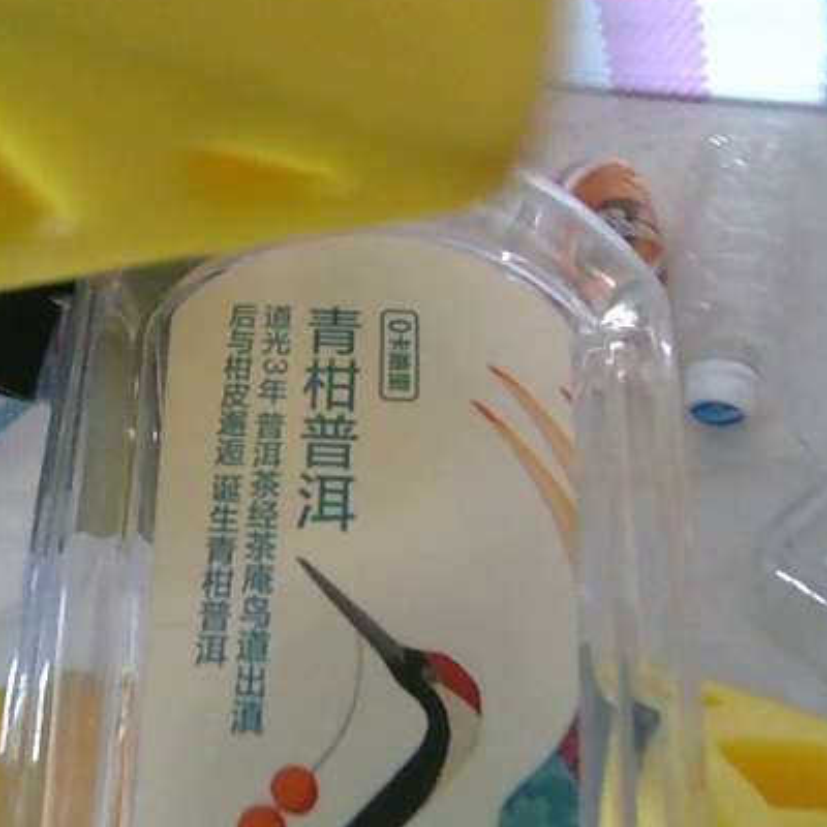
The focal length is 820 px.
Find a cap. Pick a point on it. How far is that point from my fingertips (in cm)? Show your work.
Where the fingertips would meet: pixel (323, 708), depth ≈ 9.3 cm
Cap: pixel (722, 387), depth ≈ 37.8 cm
Ahead = object depth - fingertip depth = 37.8 - 9.3 = 28.5 cm
Right of the fingertips ≈ 19.1 cm
Down from the fingertips ≈ -4.2 cm
Straight-line distance = √(ahead² + right² + down²) = √(28.5² + 19.1² + (-4.2)²) = 34.6 cm
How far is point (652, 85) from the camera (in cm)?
63.4
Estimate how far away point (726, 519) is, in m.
0.361
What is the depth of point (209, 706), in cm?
6.5
